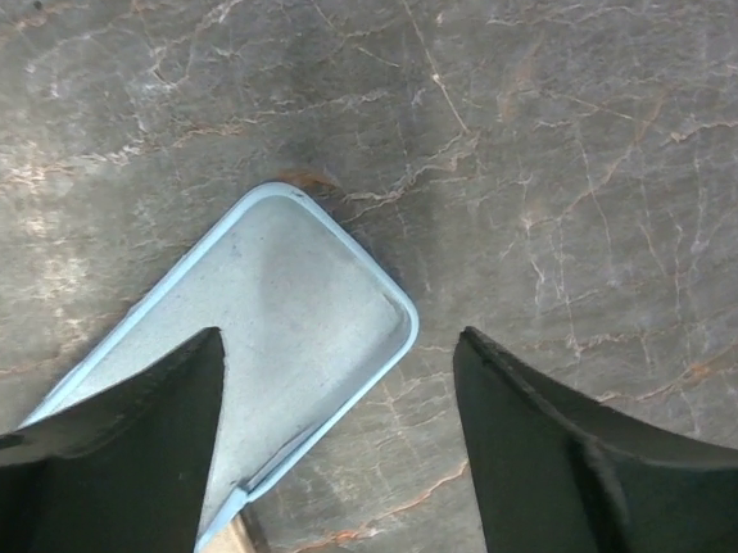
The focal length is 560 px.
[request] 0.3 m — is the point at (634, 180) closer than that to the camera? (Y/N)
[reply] Y
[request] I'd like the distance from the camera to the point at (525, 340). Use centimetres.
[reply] 21.3 cm
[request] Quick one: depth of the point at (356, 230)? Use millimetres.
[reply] 187 mm
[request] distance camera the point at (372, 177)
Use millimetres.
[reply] 181 mm
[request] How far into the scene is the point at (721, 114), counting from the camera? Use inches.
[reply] 7.7 in
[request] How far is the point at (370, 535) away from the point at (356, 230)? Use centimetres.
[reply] 13.4 cm
